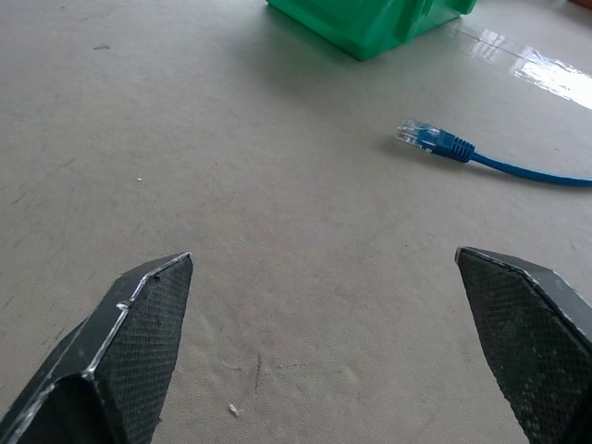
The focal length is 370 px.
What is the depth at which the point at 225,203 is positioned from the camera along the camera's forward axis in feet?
0.538

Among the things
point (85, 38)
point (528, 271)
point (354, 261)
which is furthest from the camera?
point (85, 38)

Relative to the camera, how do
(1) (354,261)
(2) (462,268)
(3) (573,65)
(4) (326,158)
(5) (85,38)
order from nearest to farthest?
1. (2) (462,268)
2. (1) (354,261)
3. (4) (326,158)
4. (5) (85,38)
5. (3) (573,65)

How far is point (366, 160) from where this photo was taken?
0.192 meters

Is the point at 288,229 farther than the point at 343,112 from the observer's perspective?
No

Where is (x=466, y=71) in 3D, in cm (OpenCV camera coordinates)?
(12.7, -10.9, 26.1)

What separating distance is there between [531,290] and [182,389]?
0.104m

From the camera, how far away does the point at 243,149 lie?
186mm

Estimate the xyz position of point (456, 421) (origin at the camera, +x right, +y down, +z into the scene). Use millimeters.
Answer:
(56, 67, 121)

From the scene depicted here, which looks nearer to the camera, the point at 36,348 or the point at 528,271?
the point at 528,271

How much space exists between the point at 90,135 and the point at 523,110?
0.861 ft

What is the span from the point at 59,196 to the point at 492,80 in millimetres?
281

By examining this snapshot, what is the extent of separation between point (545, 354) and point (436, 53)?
265 mm

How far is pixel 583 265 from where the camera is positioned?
16.7 centimetres

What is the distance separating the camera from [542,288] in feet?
0.223

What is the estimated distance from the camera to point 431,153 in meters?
0.203

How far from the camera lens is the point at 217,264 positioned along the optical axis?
146 millimetres

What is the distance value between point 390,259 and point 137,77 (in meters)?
0.176

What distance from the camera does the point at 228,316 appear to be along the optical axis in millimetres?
135

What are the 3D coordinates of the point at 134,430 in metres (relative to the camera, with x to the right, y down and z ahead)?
(-0.028, 0.037, 0.064)

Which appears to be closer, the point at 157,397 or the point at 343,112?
the point at 157,397

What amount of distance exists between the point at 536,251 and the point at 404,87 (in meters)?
0.130

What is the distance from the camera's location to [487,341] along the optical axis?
3.32 inches
